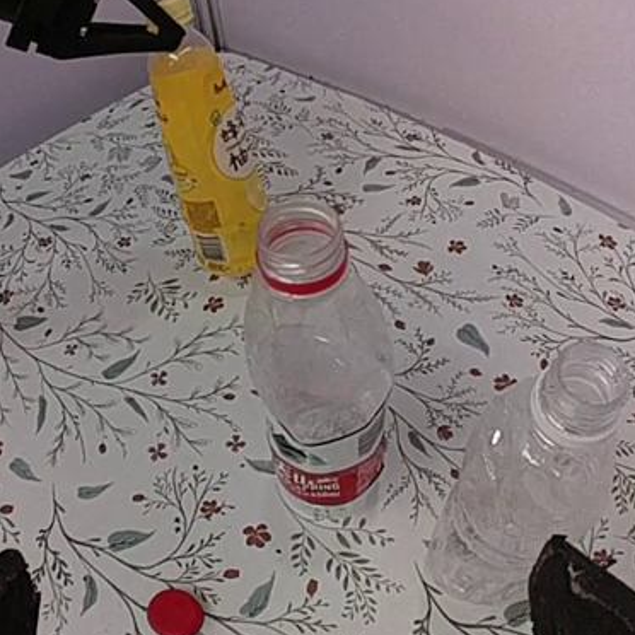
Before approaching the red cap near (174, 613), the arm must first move 58 millimeters left and 212 millimeters down.
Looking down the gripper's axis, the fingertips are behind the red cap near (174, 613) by 128 millimeters.
